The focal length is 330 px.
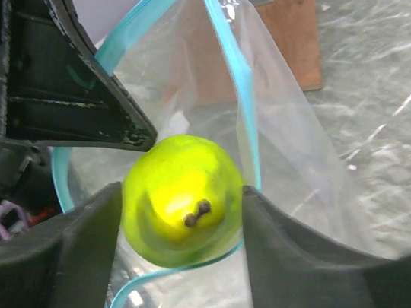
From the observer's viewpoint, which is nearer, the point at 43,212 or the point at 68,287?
the point at 68,287

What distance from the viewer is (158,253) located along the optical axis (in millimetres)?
153

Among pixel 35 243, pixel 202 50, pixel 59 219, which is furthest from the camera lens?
pixel 202 50

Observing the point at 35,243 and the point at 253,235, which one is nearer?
the point at 35,243

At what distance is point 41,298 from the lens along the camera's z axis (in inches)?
2.73

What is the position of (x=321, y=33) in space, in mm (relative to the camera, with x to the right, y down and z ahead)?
(159, -165, 457)

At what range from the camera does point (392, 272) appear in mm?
41

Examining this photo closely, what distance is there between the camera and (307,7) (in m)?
0.476

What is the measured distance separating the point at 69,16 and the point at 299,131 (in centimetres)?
29.6

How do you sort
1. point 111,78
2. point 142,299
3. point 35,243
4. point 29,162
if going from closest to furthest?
point 35,243 < point 111,78 < point 142,299 < point 29,162

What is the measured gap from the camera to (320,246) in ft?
0.266

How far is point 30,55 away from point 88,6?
0.564 m

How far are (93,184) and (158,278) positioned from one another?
7.04 inches

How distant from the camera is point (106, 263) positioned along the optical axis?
120mm

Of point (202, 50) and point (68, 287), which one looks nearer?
point (68, 287)

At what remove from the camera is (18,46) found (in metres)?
0.149

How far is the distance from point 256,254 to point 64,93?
0.126m

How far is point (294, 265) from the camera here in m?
0.070

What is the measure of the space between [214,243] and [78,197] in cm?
36.5

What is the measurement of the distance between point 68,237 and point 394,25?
1.544 ft

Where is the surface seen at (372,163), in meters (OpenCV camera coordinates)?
(0.172, 0.010, 0.346)

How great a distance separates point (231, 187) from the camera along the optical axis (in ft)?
0.521

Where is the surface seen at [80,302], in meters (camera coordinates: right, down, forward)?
(-0.036, 0.043, 0.094)
